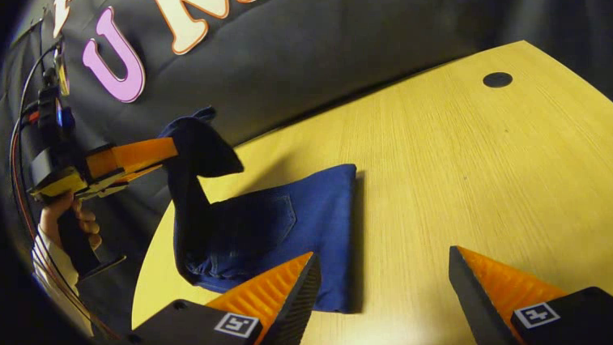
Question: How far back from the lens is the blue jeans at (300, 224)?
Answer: 13.9 in

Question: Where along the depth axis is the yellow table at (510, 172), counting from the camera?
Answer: 9.1 in

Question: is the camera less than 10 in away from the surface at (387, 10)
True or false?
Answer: False

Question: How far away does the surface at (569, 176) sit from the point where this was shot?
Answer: 6.7 in

